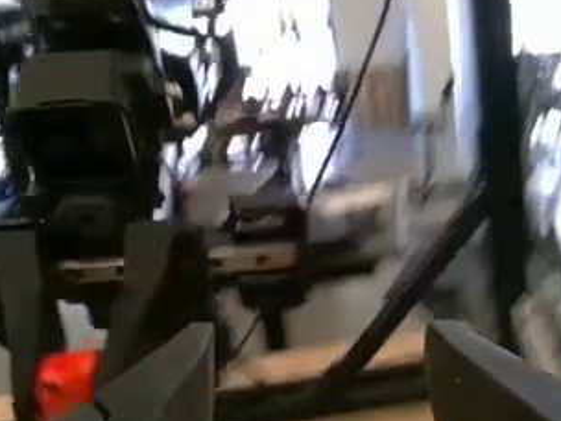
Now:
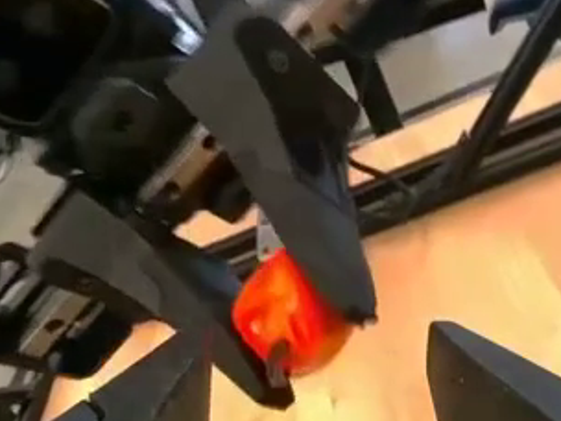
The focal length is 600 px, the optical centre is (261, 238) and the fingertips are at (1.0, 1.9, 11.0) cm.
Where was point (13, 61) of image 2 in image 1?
[68, 143]
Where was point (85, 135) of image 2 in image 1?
[66, 207]
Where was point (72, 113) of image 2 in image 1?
[63, 192]
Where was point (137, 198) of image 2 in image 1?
[55, 264]
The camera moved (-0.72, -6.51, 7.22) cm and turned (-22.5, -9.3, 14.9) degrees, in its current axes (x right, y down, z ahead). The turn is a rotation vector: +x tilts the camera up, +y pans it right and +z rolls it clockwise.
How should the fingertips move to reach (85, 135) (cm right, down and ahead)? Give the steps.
Same point in image 1: (66, 207)
Lens distortion: small
Corrected for the turn = (66, 207) rotated by (22.5, 9.3, -14.9) degrees = (124, 5)
Shift in y = 5 − 135 = -130 px
Pixels from centre = 5 − 238 = -233 px
Depth = (focal length × move down − pixels from centre × move ahead) / shift = (600 × (-6.51) − (-233) × 7.22) / (-130) = (-3906 − (-1682.26)) / (-130) = -2223.74 / (-130) = 17.1 cm
Right of the camera = (x − centre x) × depth / focal length = (85 − 261) × 17.1 / 600 = -5.0 cm
Down from the camera = (y − centre y) × depth / focal length = (135 − 238) × 17.1 / 600 = -2.9 cm
From the fingertips = (right, down, depth) − fingertips = (-5.0, -2.9, 17.1) − (1.0, 1.9, 11.0) = (-6.0, -4.8, 6.1) cm
Between the fingers? no
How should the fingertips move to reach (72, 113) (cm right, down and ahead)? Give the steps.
Same point in image 1: (63, 192)
Lens distortion: small
Corrected for the turn = (63, 192) rotated by (22.5, 9.3, -14.9) degrees = (116, -10)
Shift in y = -10 − 113 = -123 px
Pixels from centre = -10 − 238 = -248 px
Depth = (focal length × move down − pixels from centre × move ahead) / shift = (600 × (-6.51) − (-248) × 7.22) / (-123) = (-3906 − (-1790.56)) / (-123) = -2115.44 / (-123) = 17.2 cm
Right of the camera = (x − centre x) × depth / focal length = (72 − 261) × 17.2 / 600 = -5.4 cm
Down from the camera = (y − centre y) × depth / focal length = (113 − 238) × 17.2 / 600 = -3.6 cm
From the fingertips = (right, down, depth) − fingertips = (-5.4, -3.6, 17.2) − (1.0, 1.9, 11.0) = (-6.4, -5.5, 6.2) cm
Between the fingers? no
